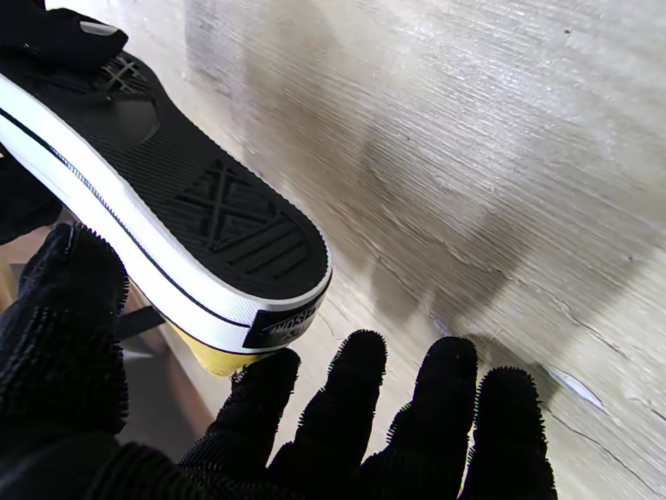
Input: How much distance separates the camera from pixel (182,46)? Roughly is fine.
Output: 25cm.
Input: Judging by depth only, is pixel (592,67) nearer to the viewer than pixel (431,335)?
Output: Yes.
Input: Estimate the distance from the camera to pixel (408,151). Roughly is fine.
Output: 15cm.
